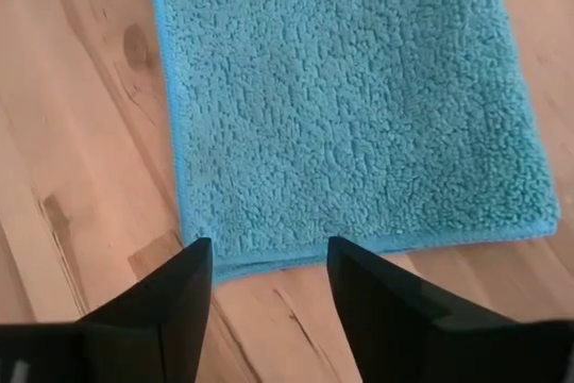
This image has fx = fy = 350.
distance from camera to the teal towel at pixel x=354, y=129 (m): 0.150
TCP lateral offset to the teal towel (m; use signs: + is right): 0.039
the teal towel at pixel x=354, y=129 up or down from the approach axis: up
